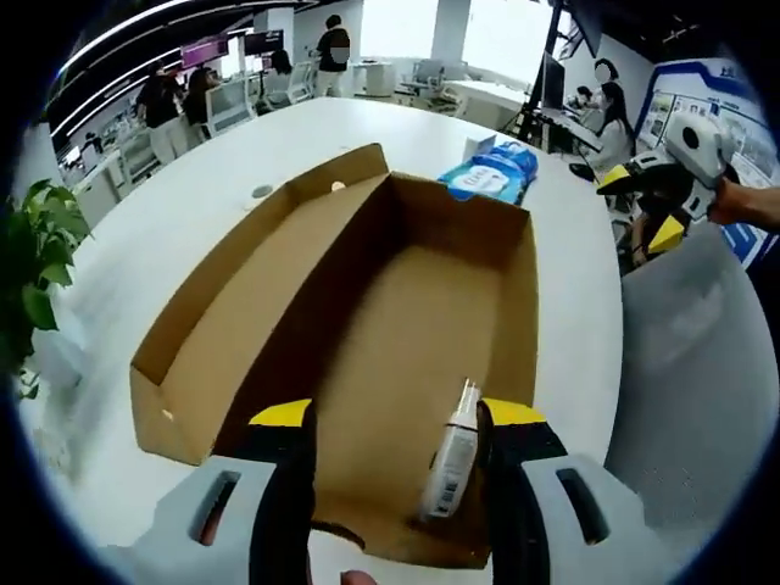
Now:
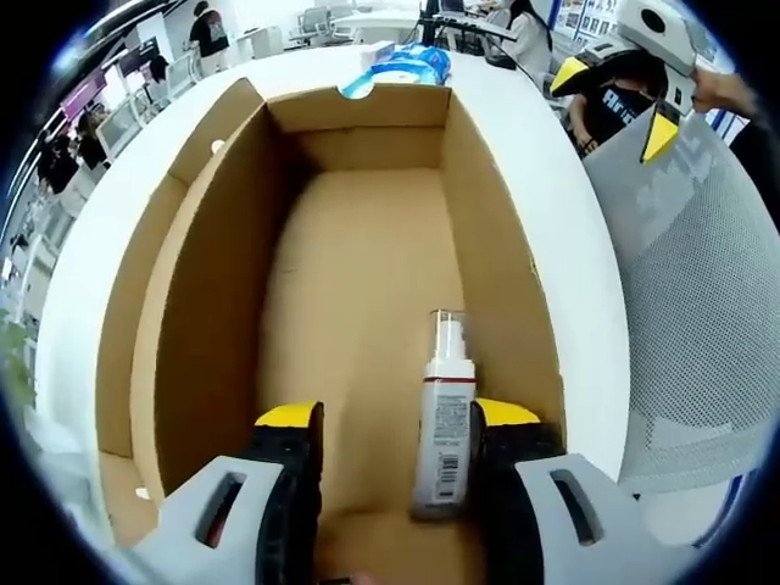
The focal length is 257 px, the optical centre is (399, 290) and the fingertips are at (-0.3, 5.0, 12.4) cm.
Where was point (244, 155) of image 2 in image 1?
[365, 215]
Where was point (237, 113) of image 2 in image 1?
[363, 170]
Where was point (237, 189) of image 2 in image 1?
[351, 239]
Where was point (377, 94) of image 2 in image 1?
[474, 202]
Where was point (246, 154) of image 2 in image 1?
[366, 214]
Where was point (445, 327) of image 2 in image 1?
[469, 391]
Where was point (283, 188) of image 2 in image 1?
[382, 244]
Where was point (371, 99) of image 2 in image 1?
[468, 204]
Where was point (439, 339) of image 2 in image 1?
[463, 398]
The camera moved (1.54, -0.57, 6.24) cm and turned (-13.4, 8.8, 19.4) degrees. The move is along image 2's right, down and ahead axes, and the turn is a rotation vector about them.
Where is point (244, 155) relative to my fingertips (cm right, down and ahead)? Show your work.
Same point in image 1: (365, 215)
Lens distortion: too large to triangulate
Estimated depth ≈ 13.5 cm
Right of the camera ≈ -10.7 cm
Down from the camera ≈ -9.2 cm
From the fingertips = (right, down, depth) - fingertips = (-10.7, -9.2, 13.5) - (-0.3, 5.0, 12.4) = (-10.4, -14.2, 1.1) cm
Between the fingers? no
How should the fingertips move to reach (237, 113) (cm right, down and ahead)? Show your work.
Same point in image 1: (363, 170)
Lens distortion: too large to triangulate
Estimated depth ≈ 15.1 cm
Right of the camera ≈ -14.2 cm
Down from the camera ≈ -15.4 cm
From the fingertips = (right, down, depth) - fingertips = (-14.2, -15.4, 15.1) - (-0.3, 5.0, 12.4) = (-13.9, -20.4, 2.7) cm
Between the fingers? no
